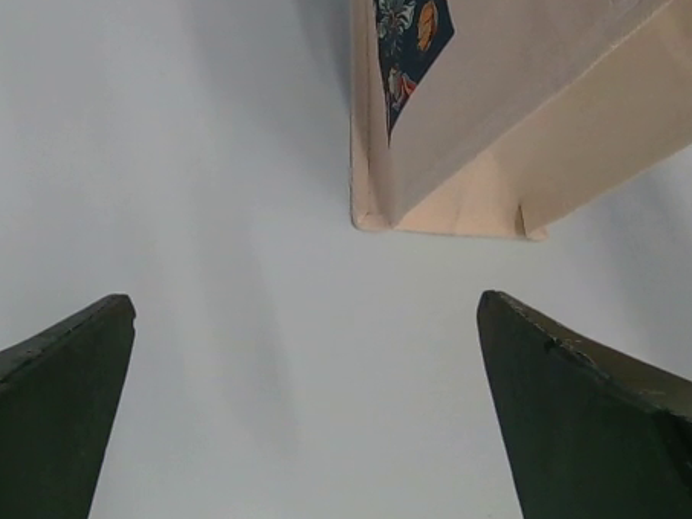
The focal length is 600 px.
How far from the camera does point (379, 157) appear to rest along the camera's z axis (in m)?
0.412

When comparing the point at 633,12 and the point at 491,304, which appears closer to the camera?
the point at 491,304

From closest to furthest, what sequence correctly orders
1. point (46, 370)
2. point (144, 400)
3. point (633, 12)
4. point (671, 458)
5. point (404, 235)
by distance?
1. point (671, 458)
2. point (46, 370)
3. point (633, 12)
4. point (144, 400)
5. point (404, 235)

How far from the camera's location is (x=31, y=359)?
0.321 ft

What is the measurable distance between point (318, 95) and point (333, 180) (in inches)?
2.70

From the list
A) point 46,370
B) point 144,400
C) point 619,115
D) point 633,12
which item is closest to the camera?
point 46,370

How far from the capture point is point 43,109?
0.375m

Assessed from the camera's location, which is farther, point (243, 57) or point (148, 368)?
point (243, 57)

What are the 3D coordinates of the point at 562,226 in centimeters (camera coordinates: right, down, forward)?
(16.6, -2.6, 46.6)

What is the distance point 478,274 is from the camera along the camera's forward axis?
43.4 centimetres

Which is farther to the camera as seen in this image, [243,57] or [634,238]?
[634,238]

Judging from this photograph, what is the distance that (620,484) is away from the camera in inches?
3.36

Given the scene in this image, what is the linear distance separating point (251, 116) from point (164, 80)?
2.58 inches

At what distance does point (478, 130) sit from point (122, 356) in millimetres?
212

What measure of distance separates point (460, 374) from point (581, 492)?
317 mm

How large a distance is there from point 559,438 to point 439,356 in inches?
12.06

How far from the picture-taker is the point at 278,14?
1.462ft

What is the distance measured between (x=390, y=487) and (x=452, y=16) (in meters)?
0.276

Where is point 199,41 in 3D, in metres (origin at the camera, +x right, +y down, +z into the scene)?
(-0.106, -0.158, 0.420)

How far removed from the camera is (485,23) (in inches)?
10.70

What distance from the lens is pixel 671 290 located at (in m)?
0.478

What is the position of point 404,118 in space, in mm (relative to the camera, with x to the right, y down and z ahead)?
(35, -86, 364)

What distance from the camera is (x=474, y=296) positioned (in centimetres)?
42.8
